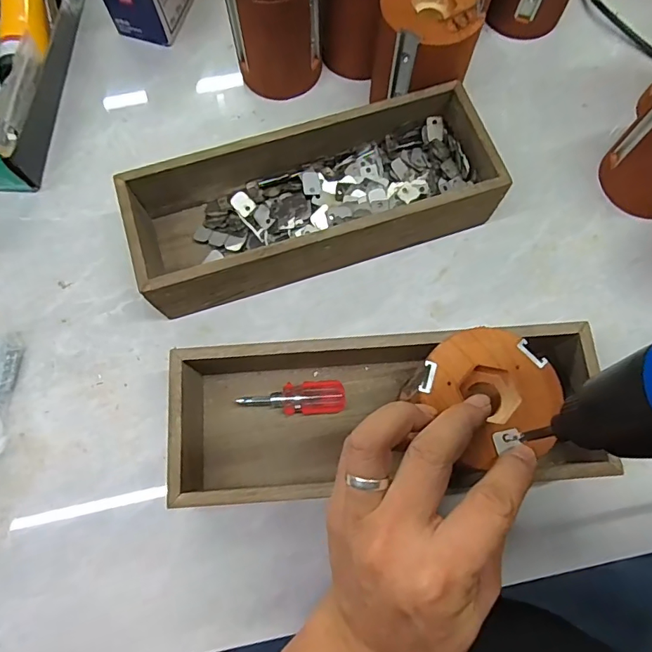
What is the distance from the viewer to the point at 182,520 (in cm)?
34.0

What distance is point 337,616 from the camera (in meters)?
0.23

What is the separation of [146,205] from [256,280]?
117mm

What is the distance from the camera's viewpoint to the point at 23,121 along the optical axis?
38.5cm

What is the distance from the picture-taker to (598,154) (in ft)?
1.41

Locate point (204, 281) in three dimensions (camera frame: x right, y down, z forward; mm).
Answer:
(-87, -32, 335)

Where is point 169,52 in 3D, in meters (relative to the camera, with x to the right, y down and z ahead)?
(-0.156, -0.273, 0.466)

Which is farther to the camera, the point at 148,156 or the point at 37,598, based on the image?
the point at 148,156

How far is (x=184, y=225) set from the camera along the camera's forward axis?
1.326 feet

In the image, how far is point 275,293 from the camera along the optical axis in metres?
0.40

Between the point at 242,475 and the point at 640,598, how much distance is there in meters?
0.38

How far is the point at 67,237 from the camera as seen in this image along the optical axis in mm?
409

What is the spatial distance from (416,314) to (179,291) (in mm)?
187

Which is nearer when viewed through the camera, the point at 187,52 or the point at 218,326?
the point at 218,326

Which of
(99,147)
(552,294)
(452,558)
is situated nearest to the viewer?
(452,558)

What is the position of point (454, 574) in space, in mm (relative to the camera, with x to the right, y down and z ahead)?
(53, 102, 192)

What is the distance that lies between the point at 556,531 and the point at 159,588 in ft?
0.93

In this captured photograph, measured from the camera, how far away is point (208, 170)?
370mm

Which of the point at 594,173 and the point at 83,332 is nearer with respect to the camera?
the point at 83,332

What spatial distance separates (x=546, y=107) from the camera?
0.45 m

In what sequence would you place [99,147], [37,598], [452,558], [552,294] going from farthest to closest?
[99,147] → [552,294] → [37,598] → [452,558]

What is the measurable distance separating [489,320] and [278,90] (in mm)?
288

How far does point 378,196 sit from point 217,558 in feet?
1.00
